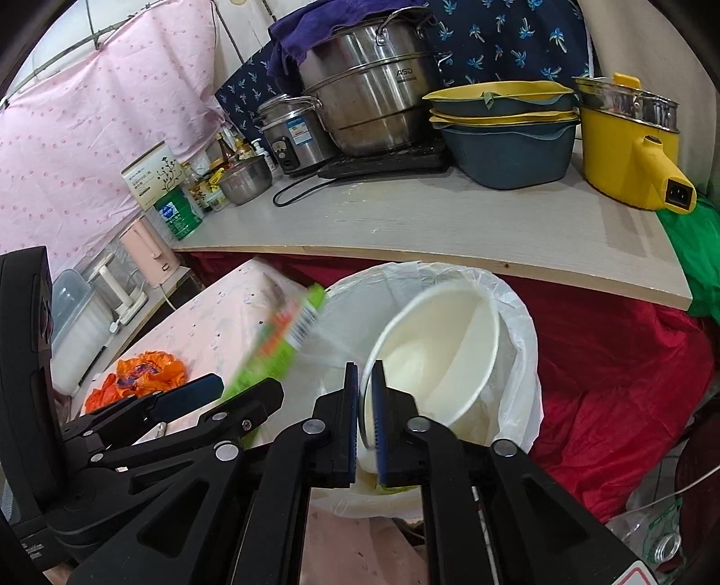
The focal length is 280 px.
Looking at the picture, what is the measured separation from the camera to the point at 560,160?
27.5 centimetres

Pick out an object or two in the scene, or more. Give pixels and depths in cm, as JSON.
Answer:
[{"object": "paper bowl", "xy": [446, 347], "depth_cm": 16.2}]

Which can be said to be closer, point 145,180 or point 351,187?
point 351,187

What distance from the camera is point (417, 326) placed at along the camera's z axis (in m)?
0.164

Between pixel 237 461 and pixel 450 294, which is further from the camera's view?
pixel 450 294

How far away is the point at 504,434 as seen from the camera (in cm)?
13.9

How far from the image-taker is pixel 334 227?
40.6 centimetres

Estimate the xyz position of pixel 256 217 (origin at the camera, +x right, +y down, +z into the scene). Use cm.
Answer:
(-25.5, -20.7, 61.9)

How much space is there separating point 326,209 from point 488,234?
29.8 cm

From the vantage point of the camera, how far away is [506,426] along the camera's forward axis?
142mm

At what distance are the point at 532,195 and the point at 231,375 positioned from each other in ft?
1.459

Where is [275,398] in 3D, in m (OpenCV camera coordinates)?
(-0.047, 0.052, 0.140)

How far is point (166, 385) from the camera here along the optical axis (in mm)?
293

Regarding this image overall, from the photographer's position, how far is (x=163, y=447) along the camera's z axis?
2.62 inches

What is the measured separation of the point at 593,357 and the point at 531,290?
272 millimetres

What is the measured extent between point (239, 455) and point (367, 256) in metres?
0.297

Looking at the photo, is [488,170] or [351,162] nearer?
[488,170]

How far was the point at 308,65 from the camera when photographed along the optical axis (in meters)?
0.367
